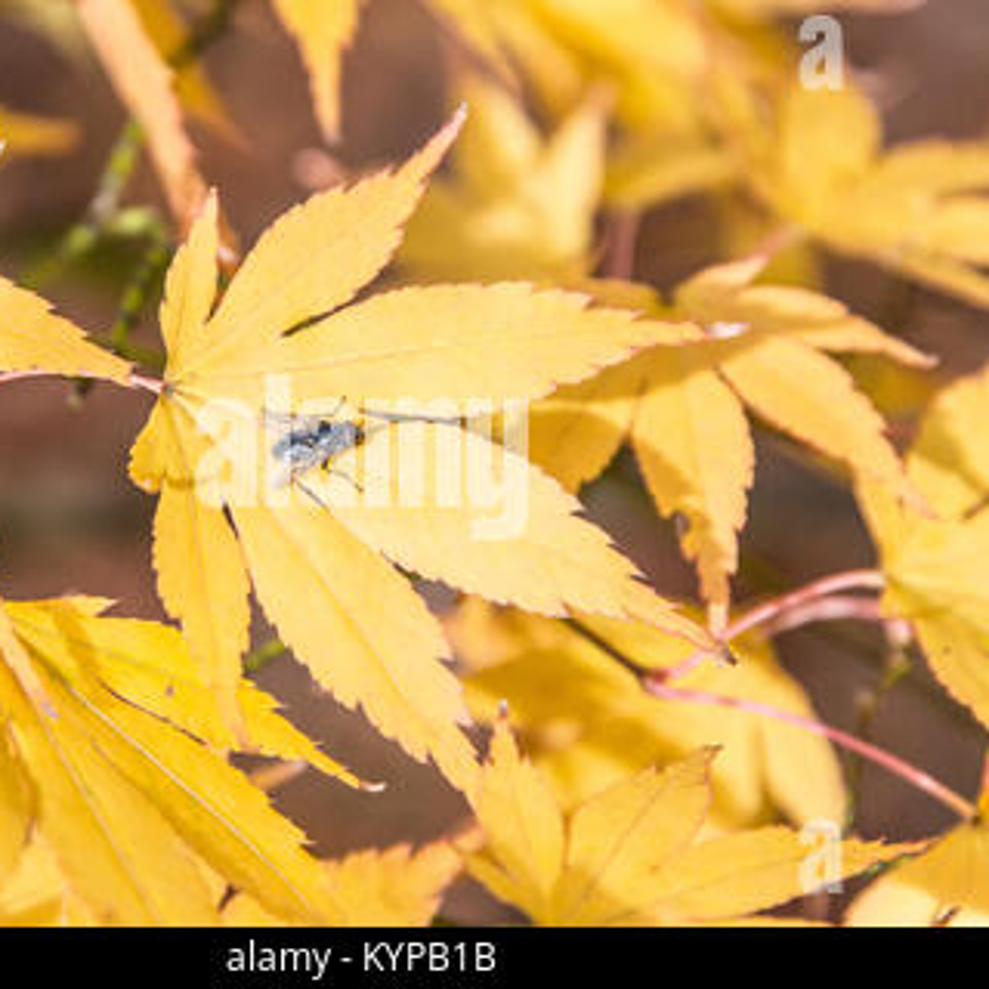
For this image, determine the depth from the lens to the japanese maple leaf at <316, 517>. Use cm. 16.3 cm
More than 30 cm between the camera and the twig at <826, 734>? no
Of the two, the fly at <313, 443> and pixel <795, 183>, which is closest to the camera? the fly at <313, 443>
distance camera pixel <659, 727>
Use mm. 219 mm
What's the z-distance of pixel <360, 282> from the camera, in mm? 166 mm
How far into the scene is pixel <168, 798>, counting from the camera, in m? 0.160 m
